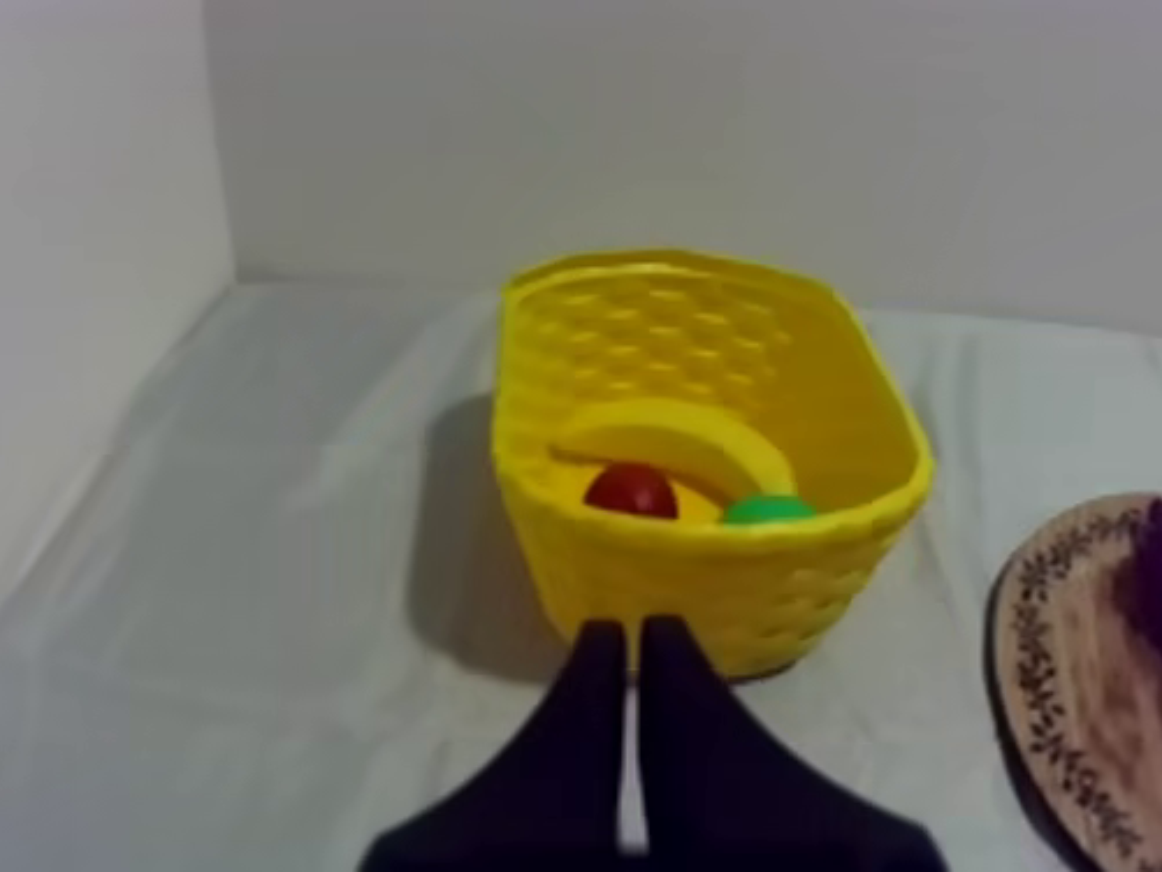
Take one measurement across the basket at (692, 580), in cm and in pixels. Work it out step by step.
True span ≈ 18.4 cm
Opposite edges: (493, 448), (930, 481)
Apparent span = √((930 − 493)² + (481 − 448)²) = 438 px
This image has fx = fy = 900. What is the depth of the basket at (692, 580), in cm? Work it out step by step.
Distance from the camera = focal length × true span / apparent span = 900 × 18.4 / 438 = 37.8 cm
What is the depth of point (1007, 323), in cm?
69.2
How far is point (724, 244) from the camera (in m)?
0.688
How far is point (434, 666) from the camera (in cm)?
40.9
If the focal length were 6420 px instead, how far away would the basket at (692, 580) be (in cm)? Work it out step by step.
Distance from the camera = focal length × true span / apparent span = 6420 × 18.4 / 438 = 269.7 cm
